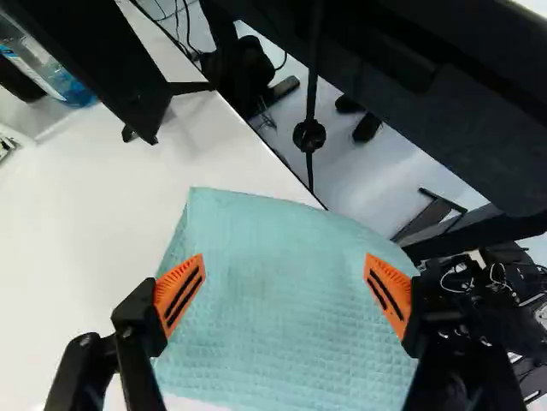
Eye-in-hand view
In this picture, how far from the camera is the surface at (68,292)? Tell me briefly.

Somewhere near 0.231 m.

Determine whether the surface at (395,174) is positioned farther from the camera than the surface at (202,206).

yep

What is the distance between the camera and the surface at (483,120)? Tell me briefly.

Somewhere near 0.170 m.

